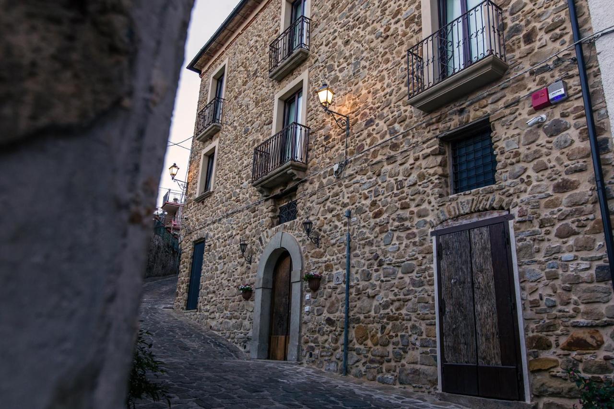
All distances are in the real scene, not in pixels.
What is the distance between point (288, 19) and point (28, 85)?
11.4 metres

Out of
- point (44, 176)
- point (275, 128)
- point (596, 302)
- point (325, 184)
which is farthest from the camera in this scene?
point (275, 128)

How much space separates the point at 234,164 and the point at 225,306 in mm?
3540

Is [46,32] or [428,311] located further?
[428,311]

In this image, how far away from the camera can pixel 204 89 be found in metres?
15.2

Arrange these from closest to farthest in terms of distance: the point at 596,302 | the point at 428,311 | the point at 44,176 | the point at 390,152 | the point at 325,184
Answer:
the point at 44,176 → the point at 596,302 → the point at 428,311 → the point at 390,152 → the point at 325,184

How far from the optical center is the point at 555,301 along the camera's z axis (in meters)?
4.59

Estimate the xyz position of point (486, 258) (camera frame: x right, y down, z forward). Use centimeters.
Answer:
(206, 62, 531)

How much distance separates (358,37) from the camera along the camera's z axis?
27.2 ft

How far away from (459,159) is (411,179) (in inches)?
27.6

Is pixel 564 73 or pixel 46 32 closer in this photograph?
pixel 46 32

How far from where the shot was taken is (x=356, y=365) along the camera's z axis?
6684 mm

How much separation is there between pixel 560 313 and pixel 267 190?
6451 millimetres

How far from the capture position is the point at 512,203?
519cm

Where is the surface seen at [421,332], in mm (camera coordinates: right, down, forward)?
(1443, 1609, 5848)

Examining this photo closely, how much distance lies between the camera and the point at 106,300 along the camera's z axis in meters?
0.58

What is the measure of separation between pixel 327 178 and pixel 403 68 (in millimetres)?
2281

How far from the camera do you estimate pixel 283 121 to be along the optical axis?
10.4 meters

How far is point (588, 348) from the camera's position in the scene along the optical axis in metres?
4.27

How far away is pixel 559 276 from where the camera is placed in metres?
4.62

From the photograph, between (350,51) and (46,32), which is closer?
(46,32)

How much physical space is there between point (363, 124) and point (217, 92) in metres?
8.14

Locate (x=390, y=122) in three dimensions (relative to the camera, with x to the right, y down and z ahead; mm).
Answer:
(1280, -1269, 7133)
